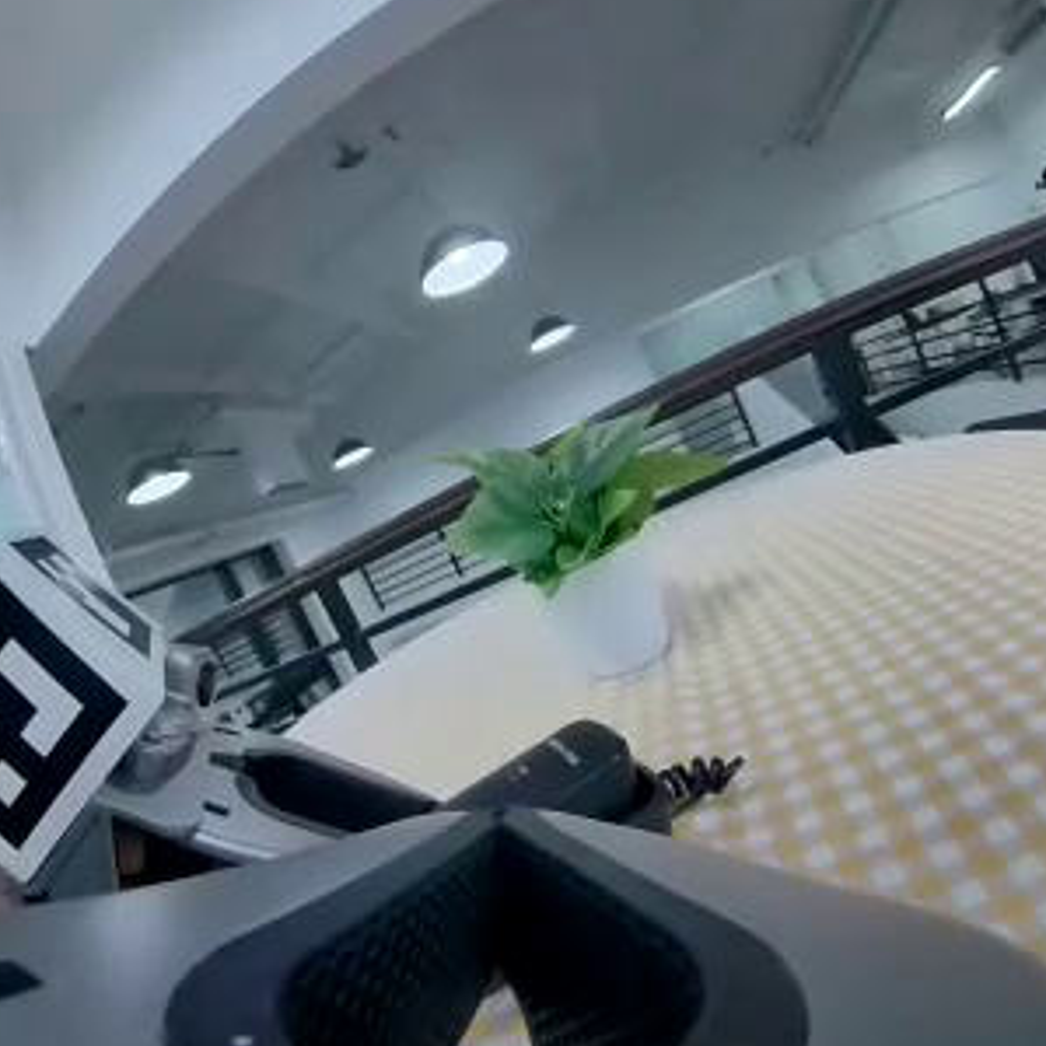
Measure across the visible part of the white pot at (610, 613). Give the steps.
True size ≈ 8.2 cm
Opposite edges: (566, 642), (662, 591)
Size in pixels = sqrt((662 - 566)^2 + (642 - 591)^2) = 109 px
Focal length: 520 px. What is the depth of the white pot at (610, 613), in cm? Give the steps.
Depth = focal length * true size / size in pixels = 520 * 8.2 / 109 = 39.1 cm
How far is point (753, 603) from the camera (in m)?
0.40
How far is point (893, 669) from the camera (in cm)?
23.5
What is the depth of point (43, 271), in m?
1.35
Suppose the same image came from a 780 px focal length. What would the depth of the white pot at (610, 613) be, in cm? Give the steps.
Depth = focal length * true size / size in pixels = 780 * 8.2 / 109 = 58.7 cm
